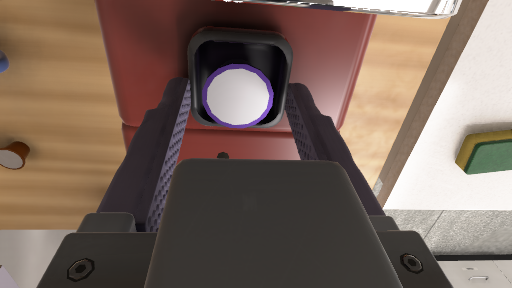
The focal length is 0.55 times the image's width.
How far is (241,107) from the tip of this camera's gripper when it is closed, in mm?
9

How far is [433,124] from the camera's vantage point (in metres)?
0.456

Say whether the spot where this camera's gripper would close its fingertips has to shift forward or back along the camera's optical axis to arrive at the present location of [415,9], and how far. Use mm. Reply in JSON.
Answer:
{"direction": "back", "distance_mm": 109}

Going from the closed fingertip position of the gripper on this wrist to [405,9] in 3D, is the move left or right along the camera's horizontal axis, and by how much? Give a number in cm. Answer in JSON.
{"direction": "right", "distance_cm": 3.9}

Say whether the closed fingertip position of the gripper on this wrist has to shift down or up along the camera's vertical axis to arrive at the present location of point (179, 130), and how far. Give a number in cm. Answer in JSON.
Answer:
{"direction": "down", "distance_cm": 2.3}

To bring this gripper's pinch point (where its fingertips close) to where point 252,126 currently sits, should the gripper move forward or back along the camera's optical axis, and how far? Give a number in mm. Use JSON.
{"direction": "forward", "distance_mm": 23}

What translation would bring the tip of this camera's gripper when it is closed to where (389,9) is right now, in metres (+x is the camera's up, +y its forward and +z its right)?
(-0.003, -0.110, 0.036)

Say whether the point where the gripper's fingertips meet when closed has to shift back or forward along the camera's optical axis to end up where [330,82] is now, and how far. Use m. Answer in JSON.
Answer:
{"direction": "forward", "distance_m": 0.028}

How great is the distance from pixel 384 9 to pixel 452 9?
1.5 centimetres

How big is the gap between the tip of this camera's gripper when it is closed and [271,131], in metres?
0.058

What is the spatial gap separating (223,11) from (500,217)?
277.4 cm

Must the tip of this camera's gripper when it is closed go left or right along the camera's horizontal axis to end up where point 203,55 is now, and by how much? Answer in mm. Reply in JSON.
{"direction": "left", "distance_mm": 22}

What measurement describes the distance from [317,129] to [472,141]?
0.467 m

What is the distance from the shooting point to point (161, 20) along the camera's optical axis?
164 millimetres

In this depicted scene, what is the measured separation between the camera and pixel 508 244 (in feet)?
7.746

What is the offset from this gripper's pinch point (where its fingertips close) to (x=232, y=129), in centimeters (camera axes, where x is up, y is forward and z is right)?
(-1.8, 4.6, -0.8)

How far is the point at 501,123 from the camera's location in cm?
46.5

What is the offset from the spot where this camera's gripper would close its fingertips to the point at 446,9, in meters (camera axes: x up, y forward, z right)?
(-0.002, -0.108, 0.048)

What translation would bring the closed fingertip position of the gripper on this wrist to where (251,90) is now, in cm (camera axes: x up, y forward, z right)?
(0.0, -0.9, 0.7)

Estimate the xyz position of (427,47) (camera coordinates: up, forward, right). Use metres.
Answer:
(0.132, 0.392, 0.235)
